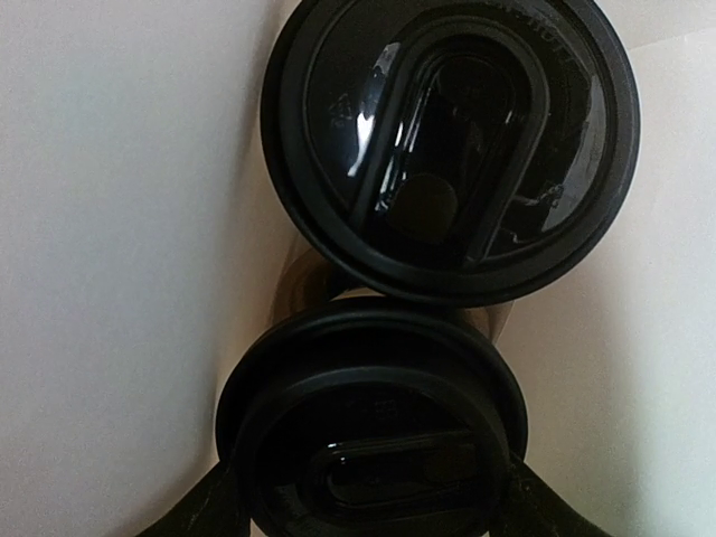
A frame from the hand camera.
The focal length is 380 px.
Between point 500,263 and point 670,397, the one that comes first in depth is point 500,263.
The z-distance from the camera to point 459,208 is 8.3 cm.
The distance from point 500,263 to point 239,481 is 8.2 cm.
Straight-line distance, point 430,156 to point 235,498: 9.4 cm.
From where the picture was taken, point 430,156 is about 8.1 cm away.
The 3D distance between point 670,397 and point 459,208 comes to 15.9 cm.
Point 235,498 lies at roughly 7.8 cm from the camera.
